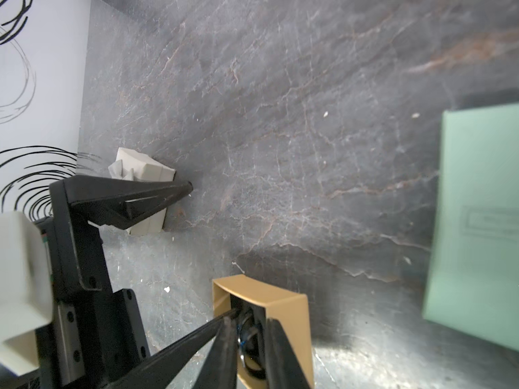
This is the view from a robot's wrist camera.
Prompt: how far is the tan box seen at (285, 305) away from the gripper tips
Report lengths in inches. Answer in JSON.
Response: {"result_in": 0.8}

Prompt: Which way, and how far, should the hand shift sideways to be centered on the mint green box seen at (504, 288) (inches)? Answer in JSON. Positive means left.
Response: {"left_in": -3.4}

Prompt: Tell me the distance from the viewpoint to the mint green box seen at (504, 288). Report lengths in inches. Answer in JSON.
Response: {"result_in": 3.1}

